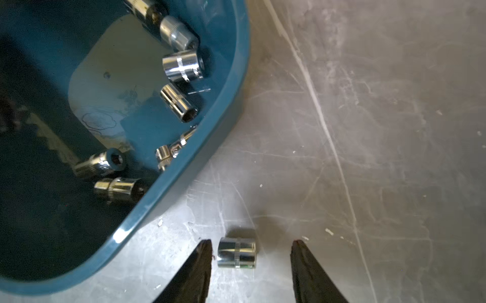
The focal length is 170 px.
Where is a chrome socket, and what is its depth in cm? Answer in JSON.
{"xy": [183, 64], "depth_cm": 12.4}
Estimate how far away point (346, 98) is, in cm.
13.2
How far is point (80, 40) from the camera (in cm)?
15.0
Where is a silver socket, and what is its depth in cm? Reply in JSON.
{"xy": [103, 163], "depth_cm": 12.4}
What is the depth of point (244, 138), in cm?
13.5
